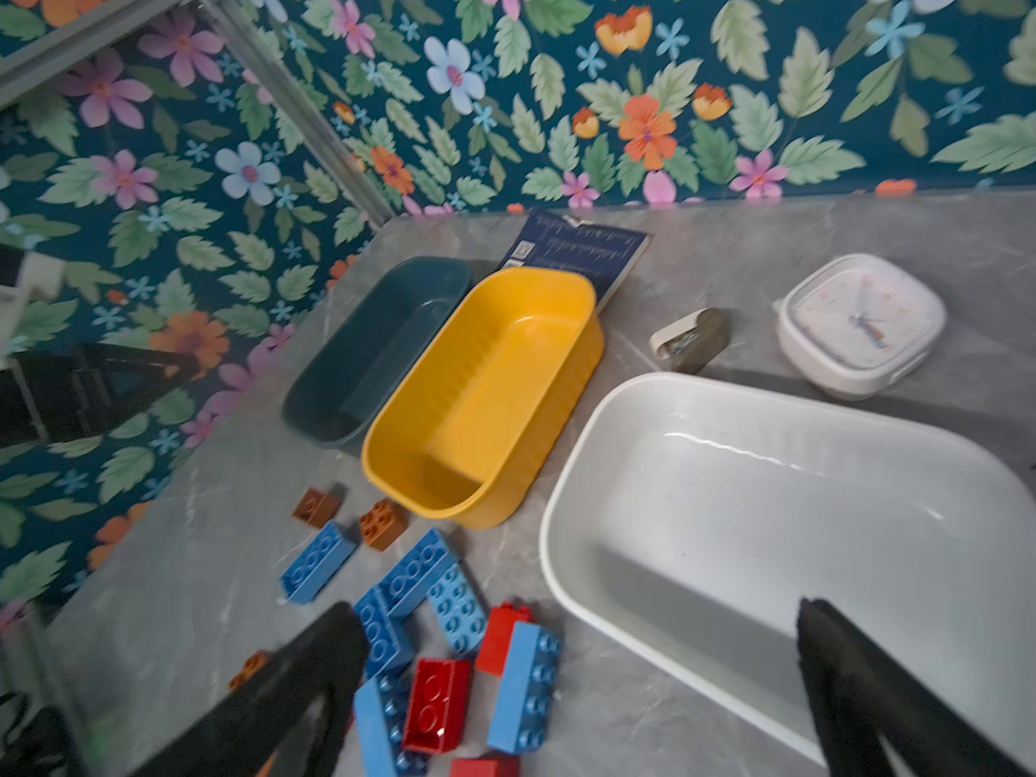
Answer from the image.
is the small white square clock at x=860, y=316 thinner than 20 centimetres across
Yes
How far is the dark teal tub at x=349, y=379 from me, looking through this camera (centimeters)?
55.1 centimetres
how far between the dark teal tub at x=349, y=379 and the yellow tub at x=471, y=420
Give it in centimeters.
19.8 centimetres
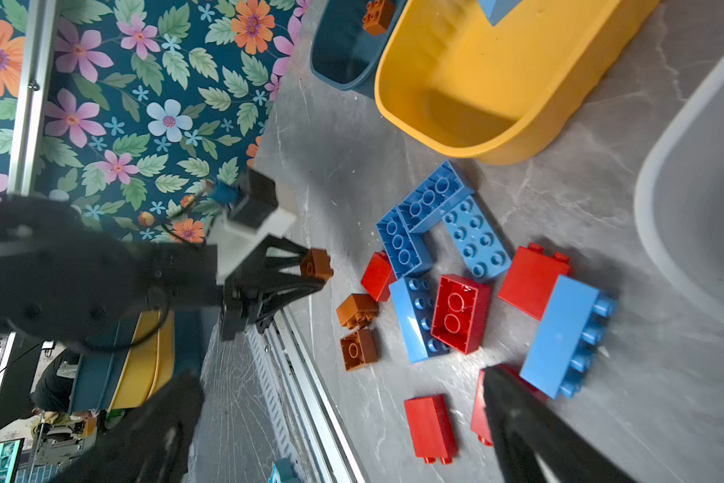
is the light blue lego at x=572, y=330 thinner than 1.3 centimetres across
No
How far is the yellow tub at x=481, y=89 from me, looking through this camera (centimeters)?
25.8 centimetres
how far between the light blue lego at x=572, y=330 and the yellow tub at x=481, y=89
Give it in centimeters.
19.4 centimetres
